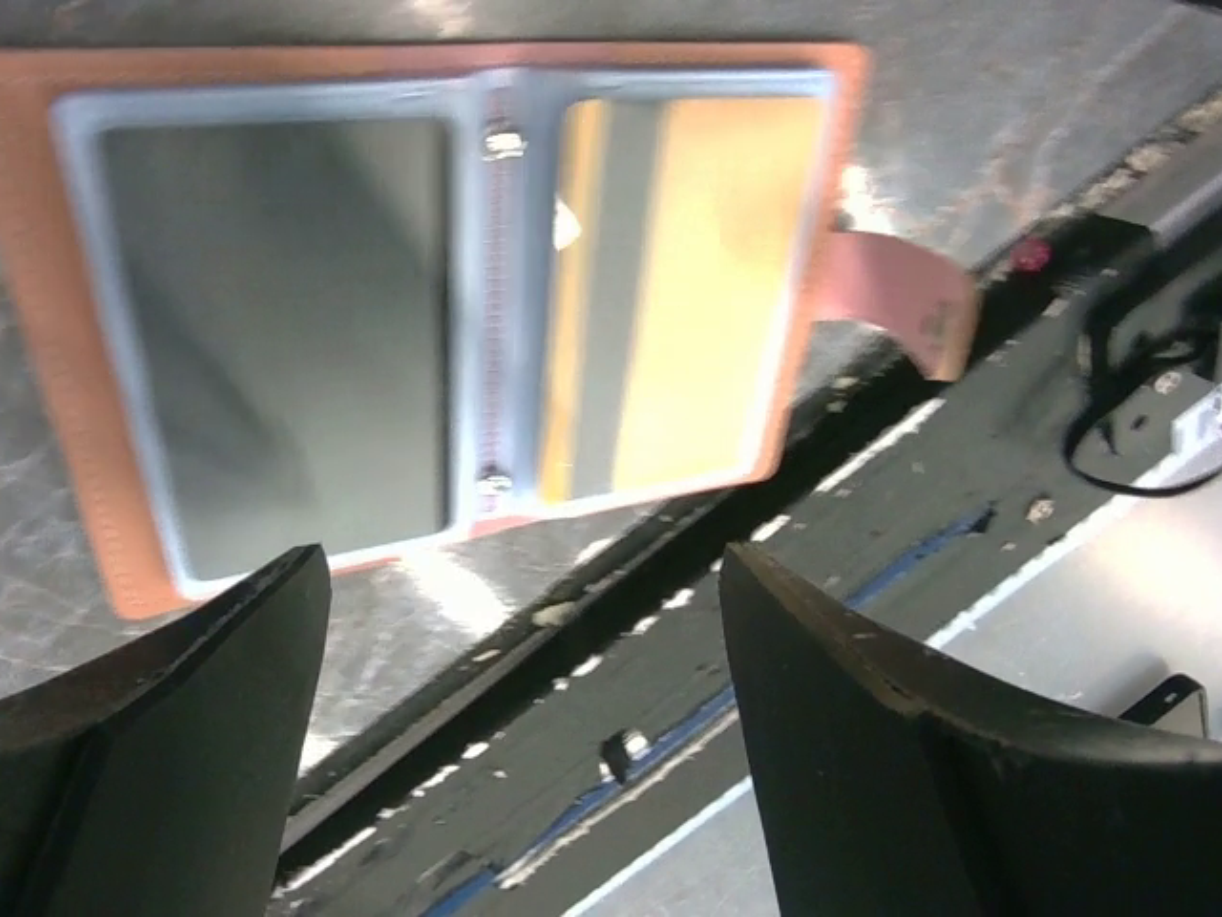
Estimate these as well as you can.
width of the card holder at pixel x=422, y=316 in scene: 97 mm
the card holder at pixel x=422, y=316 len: 156 mm
